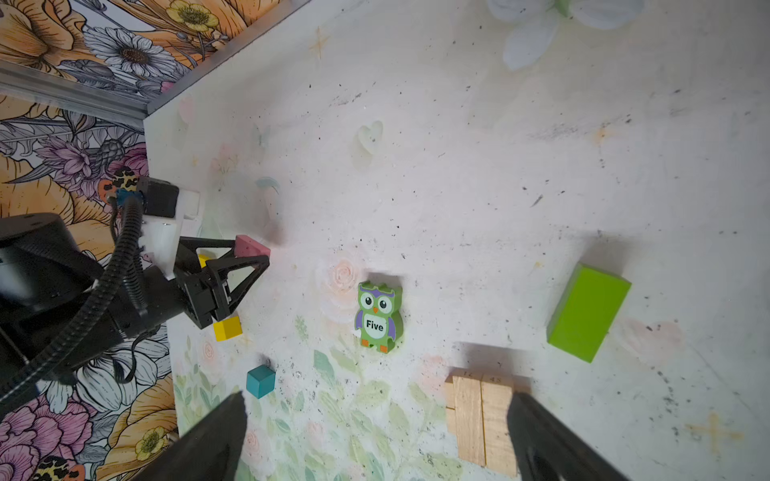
from the fingertips, is the yellow block at (228, 329) under 70 centimetres away
(Y/N)
Y
How far left or right should I steer the arm to line up with the teal cube at (260, 378), in cm?
left: 17.5 centimetres
How far away from the viewer does the teal cube at (260, 378) sit, in cm?
approximately 41.3 centimetres
